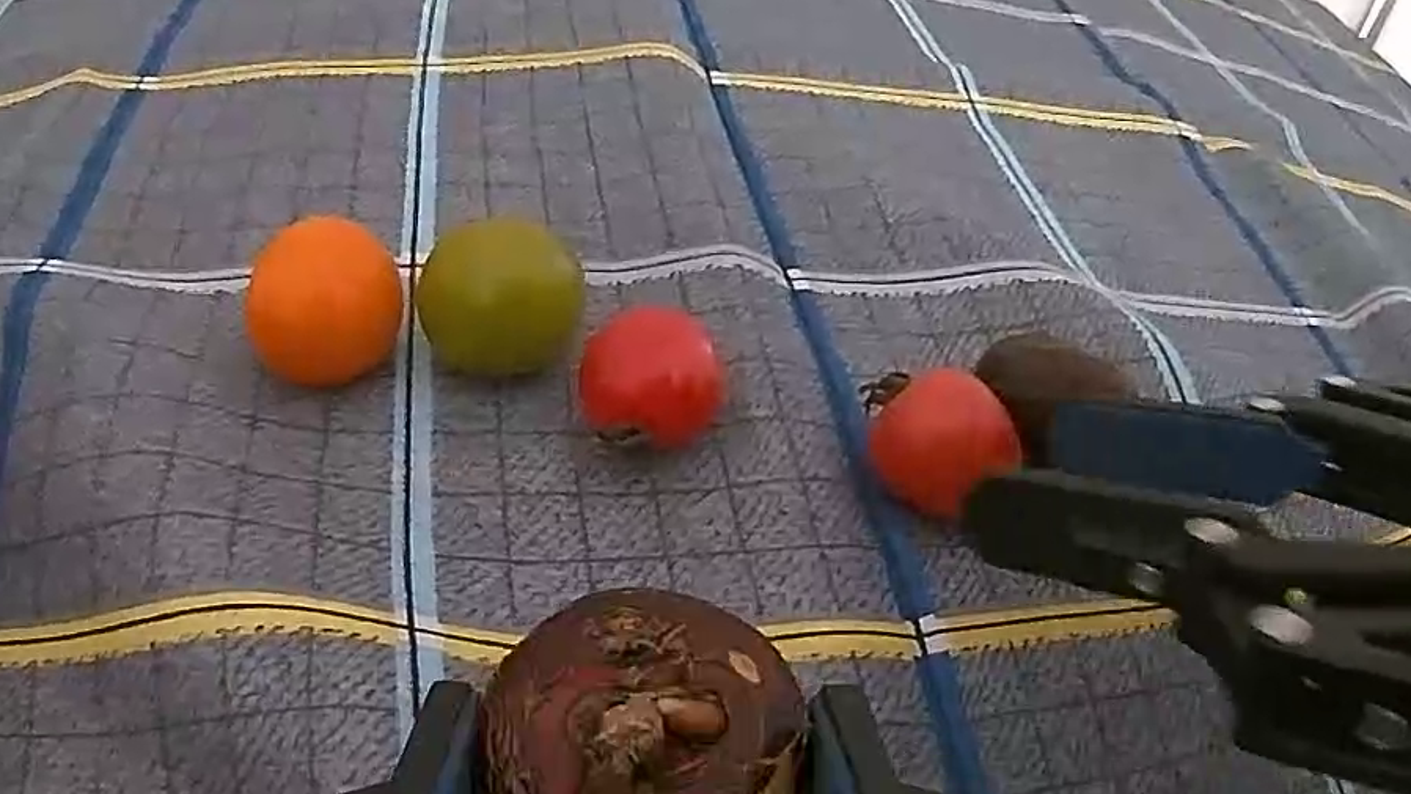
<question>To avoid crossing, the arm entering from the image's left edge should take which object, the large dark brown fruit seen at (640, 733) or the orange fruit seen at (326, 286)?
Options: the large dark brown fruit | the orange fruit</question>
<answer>the orange fruit</answer>
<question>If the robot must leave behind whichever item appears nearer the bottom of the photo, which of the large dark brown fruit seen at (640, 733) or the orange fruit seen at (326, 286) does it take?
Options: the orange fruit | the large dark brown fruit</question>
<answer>the orange fruit</answer>
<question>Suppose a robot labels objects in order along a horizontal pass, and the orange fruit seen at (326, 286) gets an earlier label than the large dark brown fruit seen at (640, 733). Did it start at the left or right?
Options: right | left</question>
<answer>left</answer>
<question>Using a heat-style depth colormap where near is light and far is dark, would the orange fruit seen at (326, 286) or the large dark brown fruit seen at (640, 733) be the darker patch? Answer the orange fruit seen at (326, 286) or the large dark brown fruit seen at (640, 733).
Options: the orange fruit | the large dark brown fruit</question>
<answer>the orange fruit</answer>
